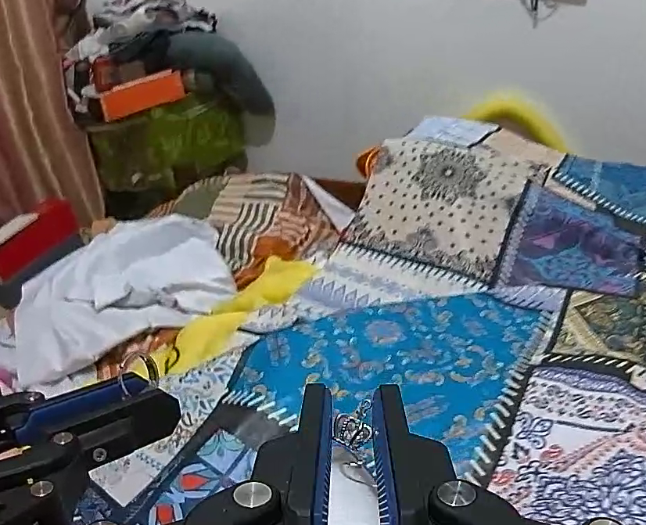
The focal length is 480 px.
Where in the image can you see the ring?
(140, 372)

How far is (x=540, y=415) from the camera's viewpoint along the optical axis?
321mm

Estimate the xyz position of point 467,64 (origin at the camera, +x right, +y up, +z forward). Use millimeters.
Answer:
(440, 617, 1364)

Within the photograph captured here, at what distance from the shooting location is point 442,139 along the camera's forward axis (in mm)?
725

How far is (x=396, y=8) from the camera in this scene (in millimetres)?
1373

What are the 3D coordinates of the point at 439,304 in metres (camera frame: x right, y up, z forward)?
(0.116, -0.041, 0.469)

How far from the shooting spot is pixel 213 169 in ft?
5.74

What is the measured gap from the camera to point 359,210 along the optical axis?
28.05 inches

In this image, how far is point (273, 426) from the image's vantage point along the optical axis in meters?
0.34

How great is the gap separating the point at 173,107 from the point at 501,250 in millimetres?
1271

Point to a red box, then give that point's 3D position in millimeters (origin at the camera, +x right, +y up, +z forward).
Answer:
[34, 246], at (-734, 46, 1075)

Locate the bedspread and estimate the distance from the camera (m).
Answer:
(421, 344), 0.412 m

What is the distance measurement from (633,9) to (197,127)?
1460 mm

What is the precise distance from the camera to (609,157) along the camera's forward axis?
1276 millimetres

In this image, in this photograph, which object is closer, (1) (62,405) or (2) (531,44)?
(1) (62,405)

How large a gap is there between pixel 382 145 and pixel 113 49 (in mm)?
1270

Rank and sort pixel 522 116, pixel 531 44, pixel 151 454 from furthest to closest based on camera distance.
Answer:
pixel 522 116 → pixel 531 44 → pixel 151 454

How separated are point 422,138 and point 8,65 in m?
1.61

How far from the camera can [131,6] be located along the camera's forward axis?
1499 mm
